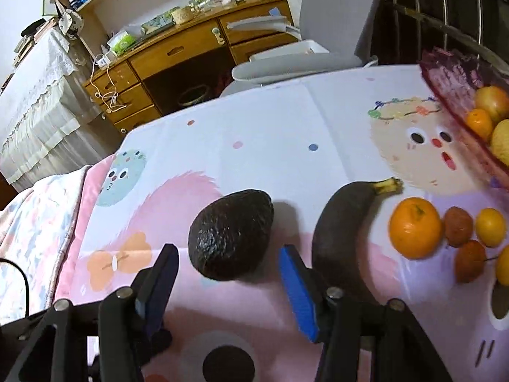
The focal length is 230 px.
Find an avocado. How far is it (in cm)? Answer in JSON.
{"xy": [232, 234], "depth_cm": 14.3}
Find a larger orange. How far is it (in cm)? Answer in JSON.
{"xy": [416, 227], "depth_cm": 10.9}
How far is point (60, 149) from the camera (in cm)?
122.1
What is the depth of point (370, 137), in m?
0.21
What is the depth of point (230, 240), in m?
0.14
